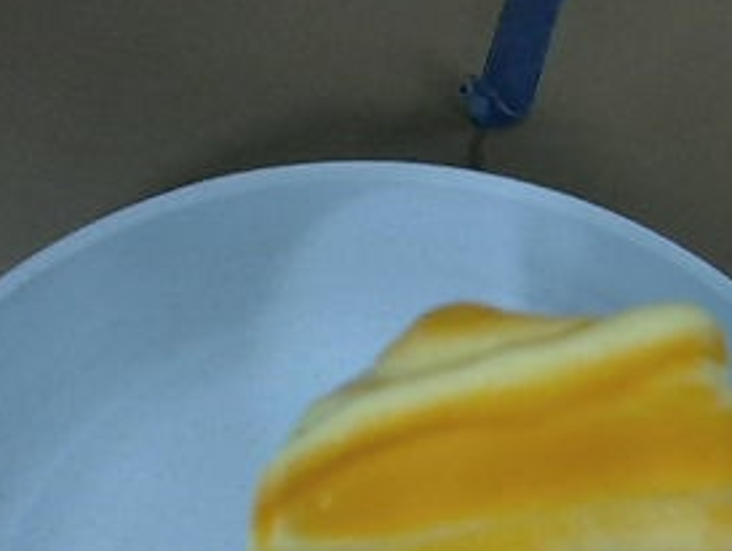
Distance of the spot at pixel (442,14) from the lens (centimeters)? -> 22.4 cm from the camera.
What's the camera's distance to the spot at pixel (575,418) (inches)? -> Roughly 5.5 in.
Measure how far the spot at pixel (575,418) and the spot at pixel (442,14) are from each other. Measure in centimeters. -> It comes to 10.7 cm.
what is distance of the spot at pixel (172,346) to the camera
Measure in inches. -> Close to 8.7 in.
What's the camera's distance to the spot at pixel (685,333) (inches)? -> 5.7 in or so.
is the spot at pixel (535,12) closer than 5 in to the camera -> Nope.
